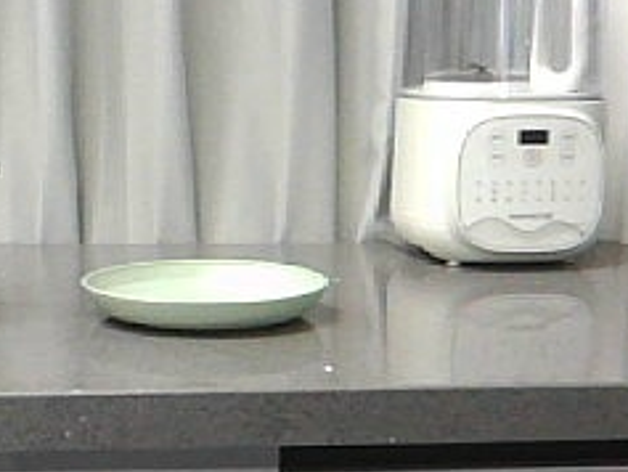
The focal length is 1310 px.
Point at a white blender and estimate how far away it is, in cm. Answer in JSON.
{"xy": [502, 102], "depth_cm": 128.3}
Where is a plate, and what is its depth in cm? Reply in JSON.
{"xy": [255, 306], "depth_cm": 99.2}
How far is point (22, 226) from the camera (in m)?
1.450
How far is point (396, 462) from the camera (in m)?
0.887
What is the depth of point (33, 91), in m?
1.417
